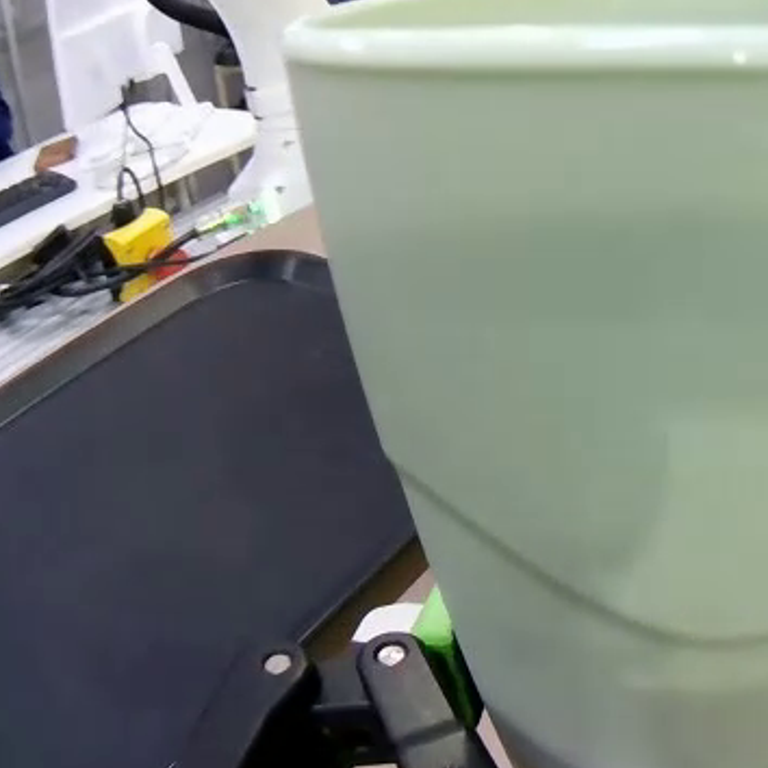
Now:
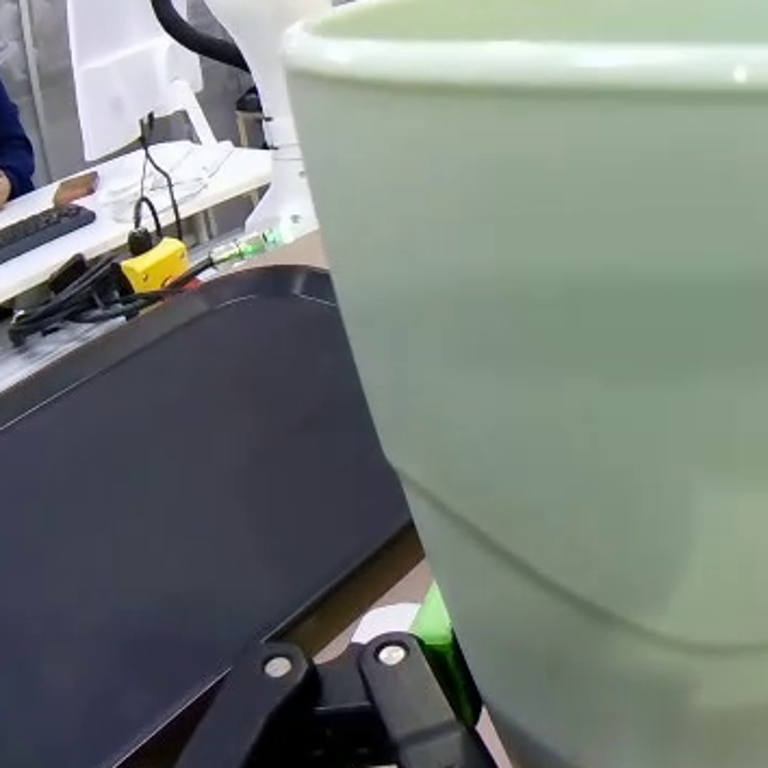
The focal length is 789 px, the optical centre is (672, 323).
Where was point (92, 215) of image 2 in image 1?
[73, 184]
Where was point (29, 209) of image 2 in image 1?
[10, 177]
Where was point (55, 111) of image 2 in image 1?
[32, 69]
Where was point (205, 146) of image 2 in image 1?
[184, 108]
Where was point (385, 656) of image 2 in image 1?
on the gripper
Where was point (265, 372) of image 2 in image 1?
[260, 367]
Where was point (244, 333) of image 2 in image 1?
[235, 323]
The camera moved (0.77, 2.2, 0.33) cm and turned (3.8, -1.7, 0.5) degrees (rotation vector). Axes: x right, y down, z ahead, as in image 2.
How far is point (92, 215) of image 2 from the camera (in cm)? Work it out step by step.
Same point in image 1: (73, 184)
Lens distortion: too large to triangulate
Depth by eye ≈ 87.1 cm
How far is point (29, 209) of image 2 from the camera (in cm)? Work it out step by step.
Same point in image 1: (10, 177)
Lens distortion: too large to triangulate
Depth by eye ≈ 100.5 cm
